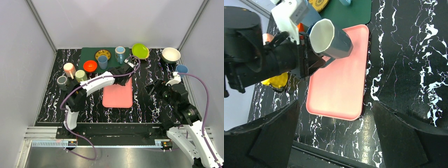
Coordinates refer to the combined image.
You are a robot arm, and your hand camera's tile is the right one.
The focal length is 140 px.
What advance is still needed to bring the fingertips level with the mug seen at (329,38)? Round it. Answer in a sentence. The along-axis distance from the fingertips to the mug seen at (329,38) works out to 23 centimeters.
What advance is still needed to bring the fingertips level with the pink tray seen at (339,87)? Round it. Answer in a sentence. The along-axis distance from the fingertips to the pink tray seen at (339,87) works out to 20 centimeters.
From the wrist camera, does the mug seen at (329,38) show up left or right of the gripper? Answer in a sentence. The lateral correction needed for the mug seen at (329,38) is to the left.
